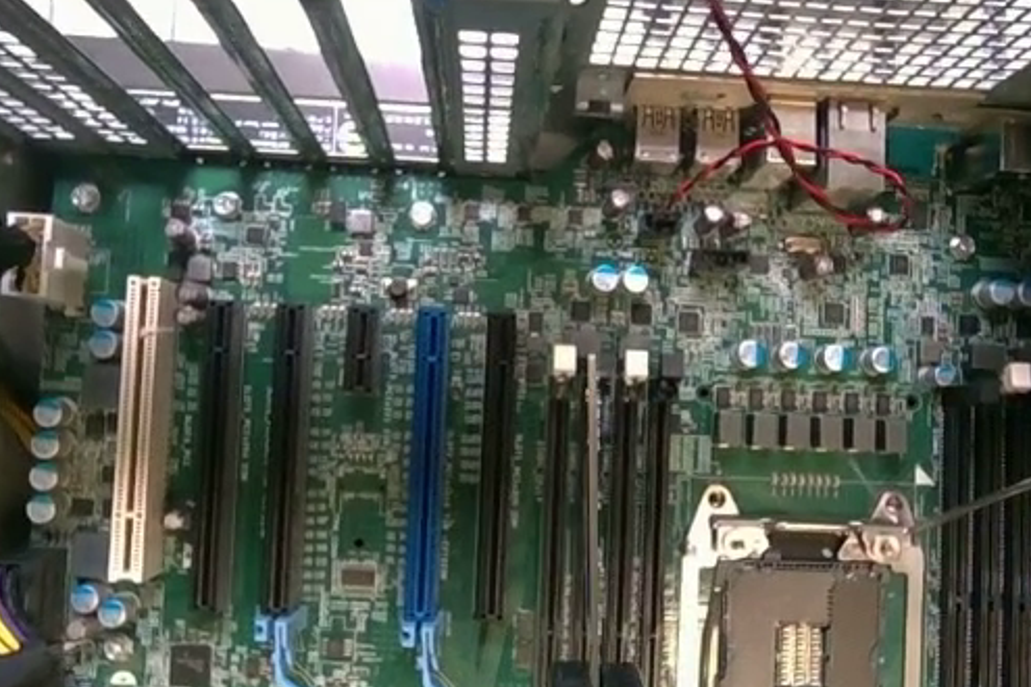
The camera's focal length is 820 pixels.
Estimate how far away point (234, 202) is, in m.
0.247
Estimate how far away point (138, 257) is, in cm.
24.5
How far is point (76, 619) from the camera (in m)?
0.234
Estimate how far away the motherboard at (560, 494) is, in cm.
24.6
